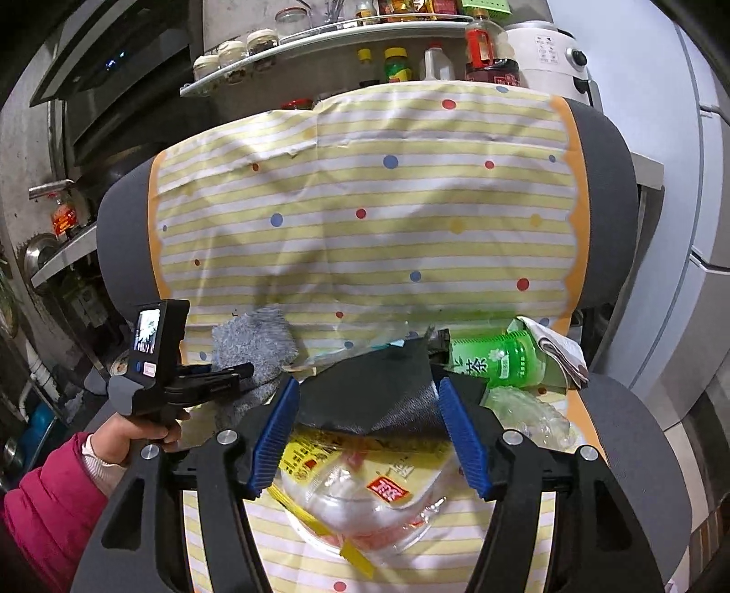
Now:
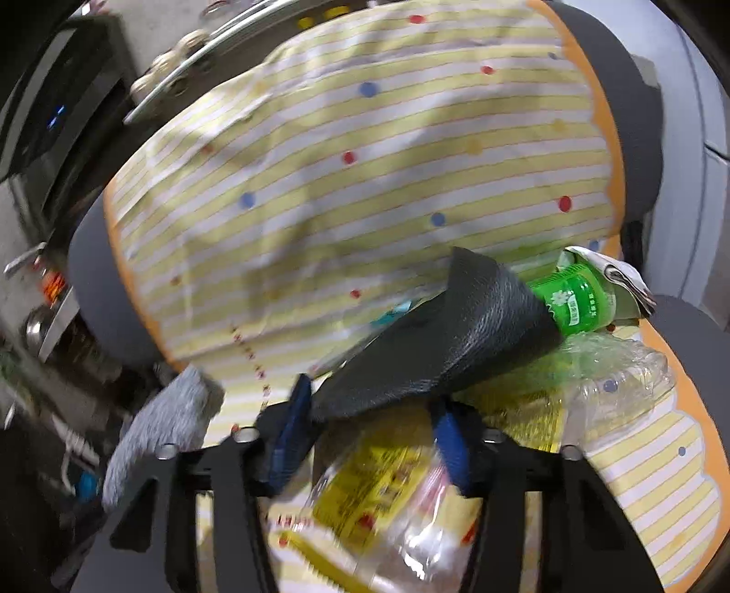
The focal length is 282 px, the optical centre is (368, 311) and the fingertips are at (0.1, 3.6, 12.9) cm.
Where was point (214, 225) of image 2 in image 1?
[244, 230]
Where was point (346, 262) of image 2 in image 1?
[337, 289]
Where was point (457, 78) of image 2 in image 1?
[462, 167]
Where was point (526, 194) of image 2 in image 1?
[491, 270]
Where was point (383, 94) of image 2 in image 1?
[400, 168]
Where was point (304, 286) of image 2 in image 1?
[302, 298]
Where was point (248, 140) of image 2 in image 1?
[289, 173]
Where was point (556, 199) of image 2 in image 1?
[516, 279]
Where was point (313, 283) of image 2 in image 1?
[309, 297]
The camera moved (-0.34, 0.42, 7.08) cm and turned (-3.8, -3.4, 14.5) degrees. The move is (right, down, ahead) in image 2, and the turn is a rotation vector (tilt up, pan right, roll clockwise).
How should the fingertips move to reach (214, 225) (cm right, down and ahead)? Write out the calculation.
In image 1: (244, 230)
Lens distortion: too large to triangulate
Depth by eye ≈ 22.8 cm
Right of the camera ≈ -14.5 cm
Down from the camera ≈ -8.1 cm
Offset = (right, down, depth) − fingertips = (-14.5, -8.1, 22.8) − (0.1, 3.6, 12.9) = (-14.6, -11.7, 9.9) cm
Between the fingers? no
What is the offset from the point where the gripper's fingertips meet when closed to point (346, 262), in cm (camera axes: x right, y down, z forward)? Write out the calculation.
In image 1: (337, 289)
Lens distortion: small
With the camera's turn undone = (337, 289) rotated by (3.8, 3.4, -14.5) degrees = (347, 277)
Disparity in y = 277 − 262 = 15 px
Pixels from centre = 277 − 311 = -34 px
Depth = (focal length × move down − pixels from centre × move ahead) ÷ disparity = (282 × 0.42 − (-34) × 7.08) ÷ 15 = (118.44 − (-240.72)) ÷ 15 = 359.16 ÷ 15 = 23.9 cm
Right of the camera = (x − centre x) × depth ÷ focal length = (346 − 368) × 23.9 ÷ 282 = -1.9 cm
Down from the camera = (y − centre y) × depth ÷ focal length = (262 − 311) × 23.9 ÷ 282 = -4.2 cm
Offset = (right, down, depth) − fingertips = (-1.9, -4.2, 23.9) − (0.1, 3.6, 12.9) = (-2.0, -7.8, 11.0) cm
Between the fingers? no
